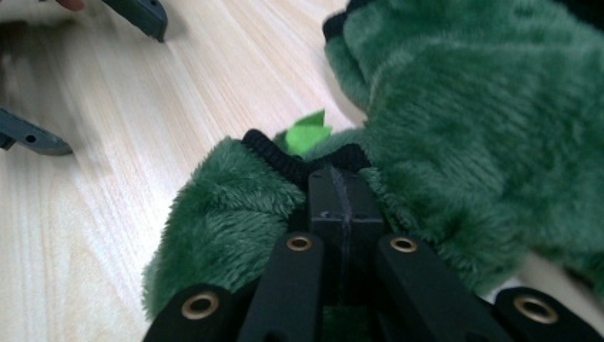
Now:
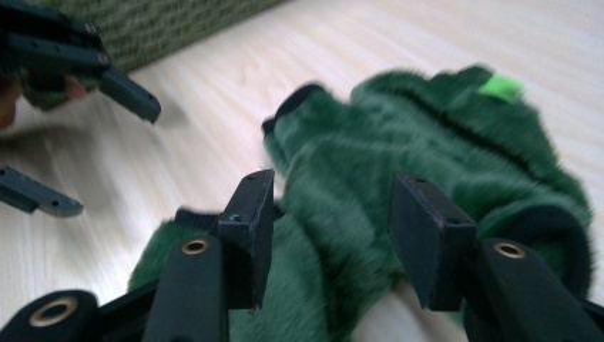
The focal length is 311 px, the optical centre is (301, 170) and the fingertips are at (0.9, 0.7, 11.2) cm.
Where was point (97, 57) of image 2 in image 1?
out of view
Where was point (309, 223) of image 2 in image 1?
[395, 169]
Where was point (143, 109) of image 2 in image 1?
[144, 17]
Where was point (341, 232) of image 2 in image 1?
[447, 180]
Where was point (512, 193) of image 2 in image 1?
out of view
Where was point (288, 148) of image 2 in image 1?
[366, 56]
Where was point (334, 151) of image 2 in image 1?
[446, 58]
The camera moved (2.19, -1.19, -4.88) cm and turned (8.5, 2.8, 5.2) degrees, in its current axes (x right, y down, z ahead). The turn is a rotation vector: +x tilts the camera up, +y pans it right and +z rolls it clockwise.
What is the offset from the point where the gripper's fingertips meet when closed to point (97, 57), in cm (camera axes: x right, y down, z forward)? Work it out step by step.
In image 1: out of view, so can't triangulate
Depth by eye ≈ 20.3 cm
Right of the camera ≈ -13.5 cm
Down from the camera ≈ -7.5 cm
From the fingertips = (right, down, depth) − fingertips = (-13.5, -7.5, 20.3) − (0.9, 0.7, 11.2) = (-14.4, -8.2, 9.1) cm
Between the fingers? no
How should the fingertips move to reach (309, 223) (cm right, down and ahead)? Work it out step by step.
In image 1: (395, 169)
Lens distortion: small
With the camera's turn undone = (395, 169) rotated by (-8.5, -2.8, -5.2) degrees = (381, 207)
Parallax in x = 381 − 309 = 72 px
Pixels from centre = 381 − 301 = 80 px
Depth = (focal length × move right − pixels from centre × move ahead) ÷ parallax = (311 × 2.19 − 80 × (-4.88)) ÷ 72 = (681.09 − (-390.4)) ÷ 72 = 1071.49 ÷ 72 = 14.9 cm
Right of the camera = (x − centre x) × depth ÷ focal length = (309 − 301) × 14.9 ÷ 311 = 0.4 cm
Down from the camera = (y − centre y) × depth ÷ focal length = (223 − 170) × 14.9 ÷ 311 = 2.5 cm
From the fingertips = (right, down, depth) − fingertips = (0.4, 2.5, 14.9) − (0.9, 0.7, 11.2) = (-0.5, 1.8, 3.7) cm
Between the fingers? no
